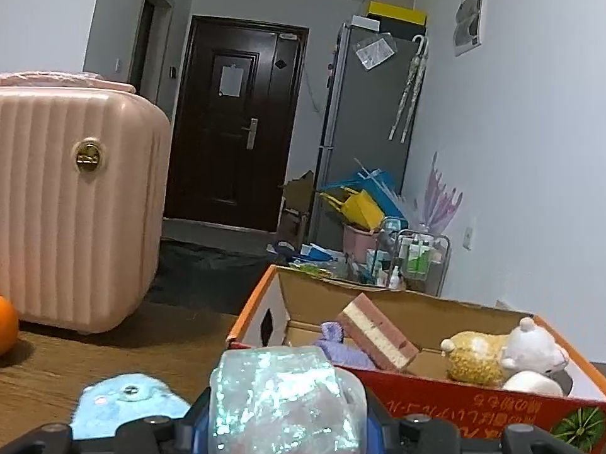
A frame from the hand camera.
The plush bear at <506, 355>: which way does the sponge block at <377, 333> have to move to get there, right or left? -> right
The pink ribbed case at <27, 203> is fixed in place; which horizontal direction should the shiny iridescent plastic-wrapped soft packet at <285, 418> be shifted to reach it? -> left
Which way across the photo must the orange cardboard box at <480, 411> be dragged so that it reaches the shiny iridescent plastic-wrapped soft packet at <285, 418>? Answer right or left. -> left
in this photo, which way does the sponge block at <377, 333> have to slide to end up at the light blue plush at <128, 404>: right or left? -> left
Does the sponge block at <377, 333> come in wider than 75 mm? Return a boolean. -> false
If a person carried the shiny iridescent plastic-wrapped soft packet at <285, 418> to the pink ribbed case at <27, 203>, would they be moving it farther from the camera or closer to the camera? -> farther
